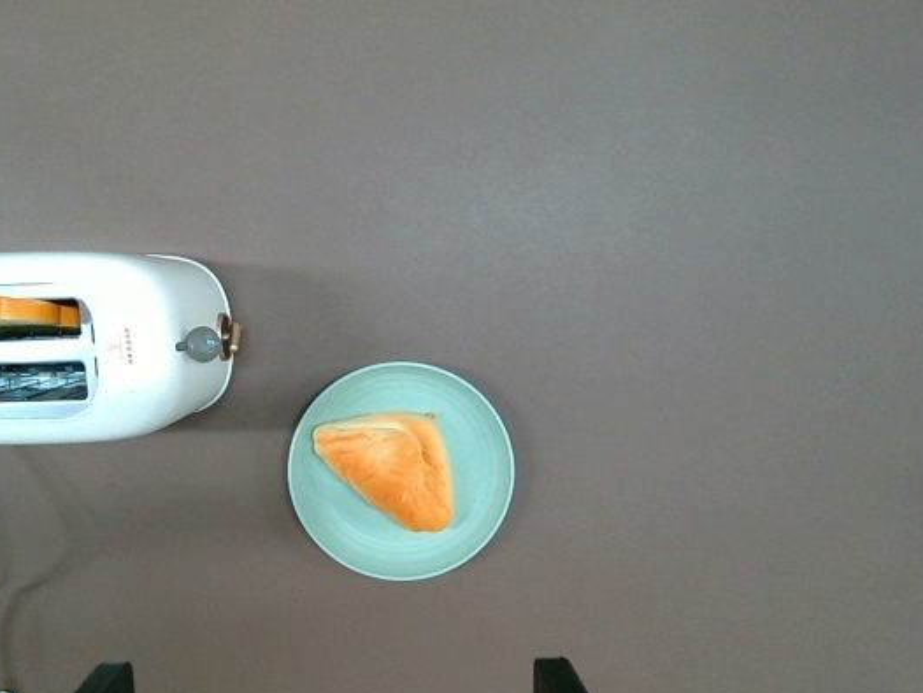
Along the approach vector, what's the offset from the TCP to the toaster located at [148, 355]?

I'd say 29.9cm.

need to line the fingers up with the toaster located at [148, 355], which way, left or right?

The toaster located at [148, 355]? left.

